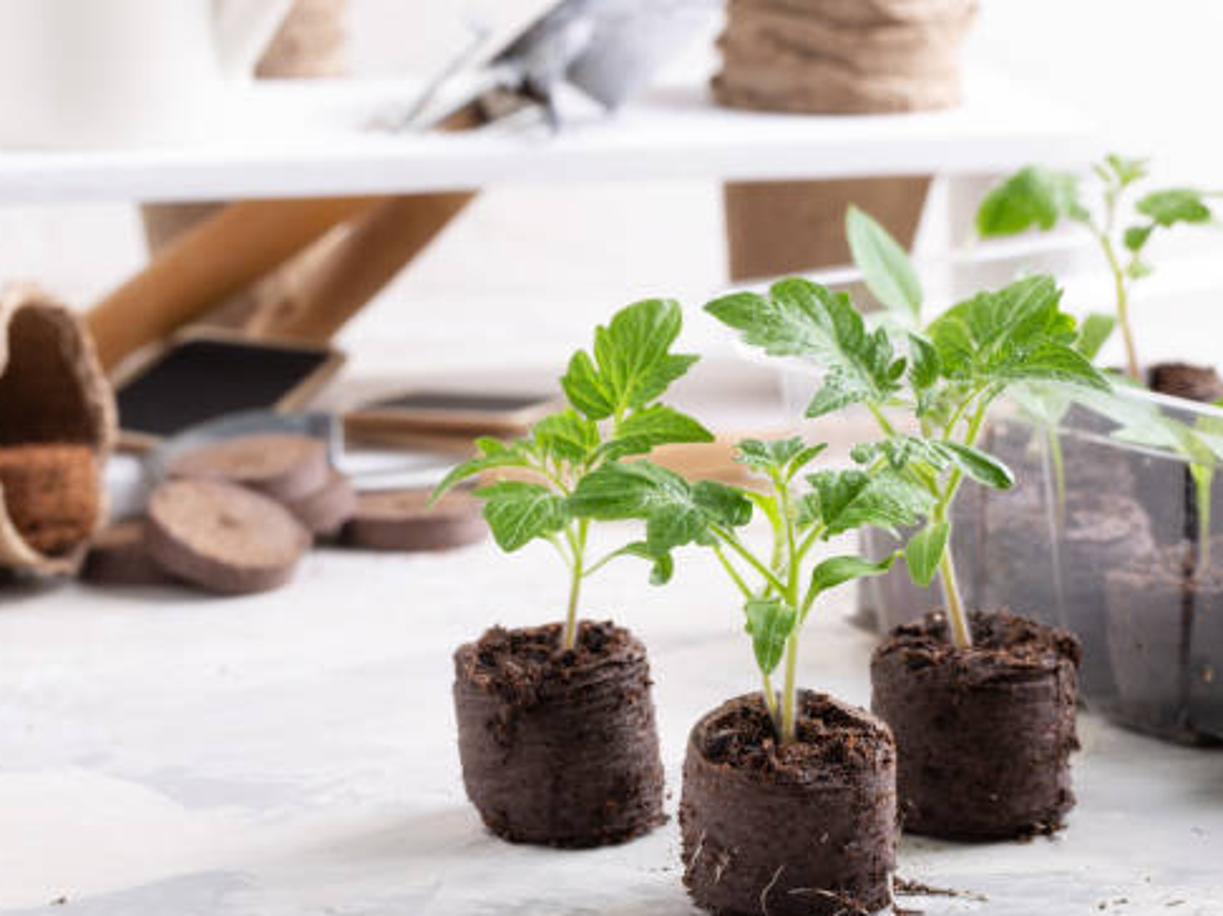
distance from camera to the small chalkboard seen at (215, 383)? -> Depth: 0.832 m.
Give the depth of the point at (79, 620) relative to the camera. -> It's about 0.706 m away.
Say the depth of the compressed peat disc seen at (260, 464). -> The depth is 0.754 m.
